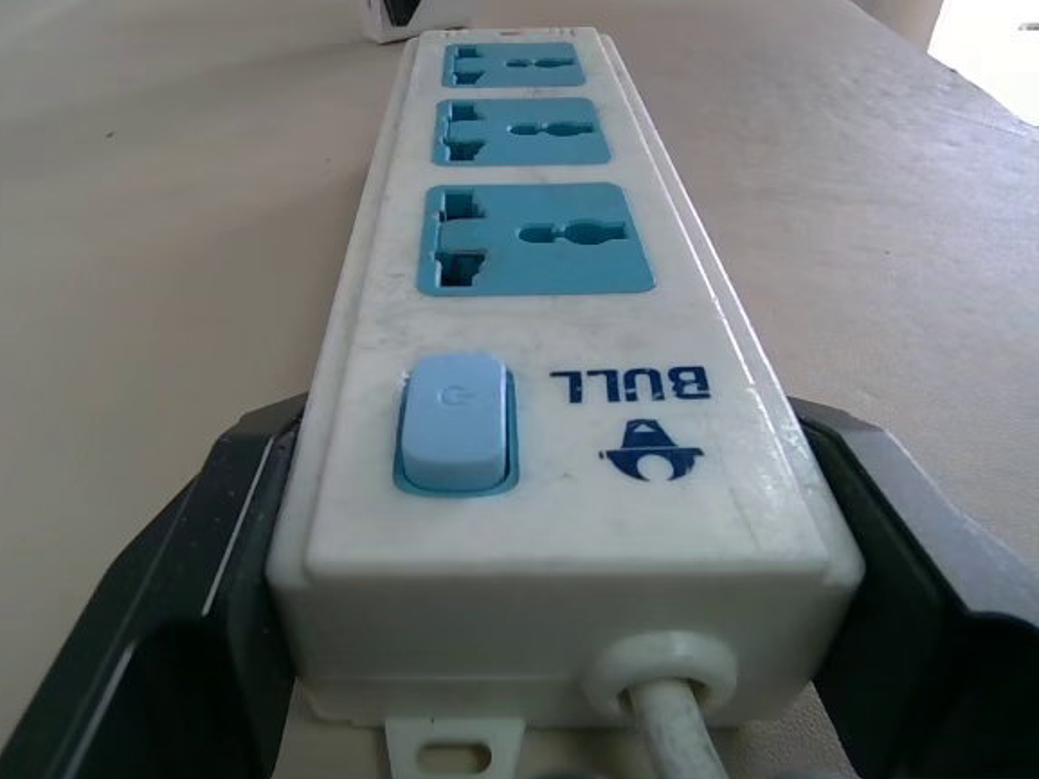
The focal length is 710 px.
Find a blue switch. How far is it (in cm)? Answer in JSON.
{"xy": [456, 441], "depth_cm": 7.2}
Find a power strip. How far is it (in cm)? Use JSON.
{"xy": [557, 504], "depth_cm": 6.9}
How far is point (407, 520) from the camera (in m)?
0.068
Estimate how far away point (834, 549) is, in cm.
6.6
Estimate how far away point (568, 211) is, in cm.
11.6
